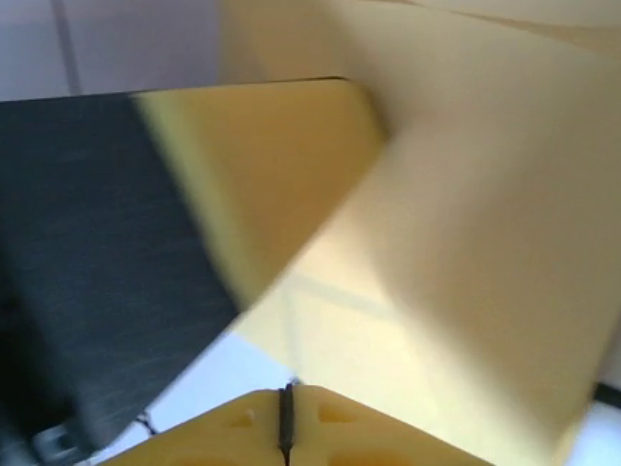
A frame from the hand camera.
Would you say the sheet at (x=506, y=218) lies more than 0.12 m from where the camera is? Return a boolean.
false

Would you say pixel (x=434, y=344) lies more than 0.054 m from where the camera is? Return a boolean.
true

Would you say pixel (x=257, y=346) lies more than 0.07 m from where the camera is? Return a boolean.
true

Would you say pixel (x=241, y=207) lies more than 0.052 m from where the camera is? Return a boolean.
true

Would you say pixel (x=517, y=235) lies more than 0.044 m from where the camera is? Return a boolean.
true

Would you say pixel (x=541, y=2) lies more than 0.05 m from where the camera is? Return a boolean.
true

